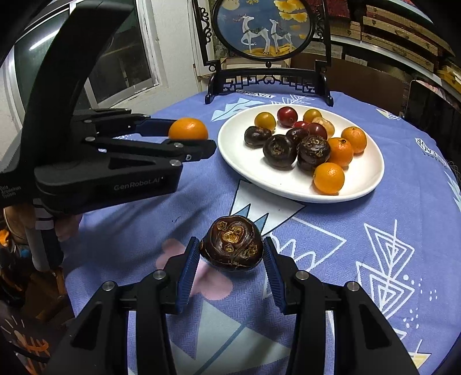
If the lens is focused on the orange at (328, 175), should I tell the photographer to turn the focus farther or nearer to sharpen the dark brown wrinkled fruit at (231, 245)? nearer
If the dark brown wrinkled fruit at (231, 245) and the orange at (328, 175) were lined up directly in front of the lens without changing how far each is from it, which would stay fully visible, the dark brown wrinkled fruit at (231, 245) or the orange at (328, 175)? the dark brown wrinkled fruit
If the arm slides the orange at (328, 175) to the left in the image, does that move it away from or toward the dark brown wrinkled fruit at (231, 245)? toward
In this frame rotated by 180 degrees, is the dark brown wrinkled fruit at (231, 245) to the right or left of the orange at (328, 175)? right
Moving sideways, through which edge could the white plate at (364, 173) leave the frame only after the longer trip: left or right? left
